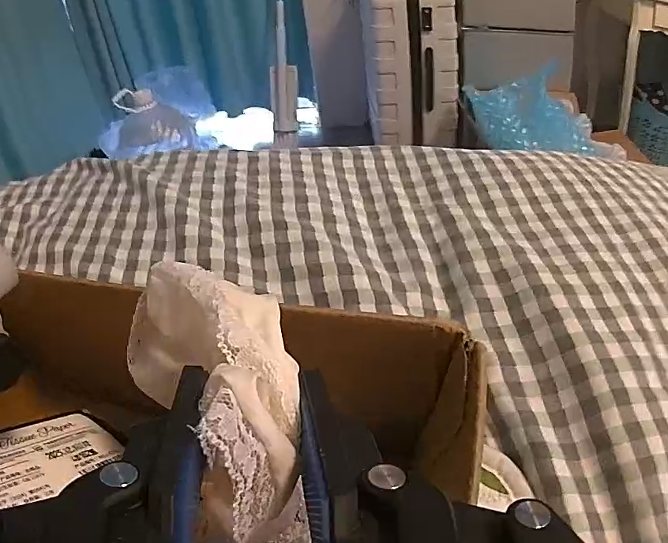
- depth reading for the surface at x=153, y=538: 6 centimeters.
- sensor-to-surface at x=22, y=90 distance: 131 centimeters.
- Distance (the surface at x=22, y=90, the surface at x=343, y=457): 172 centimeters.
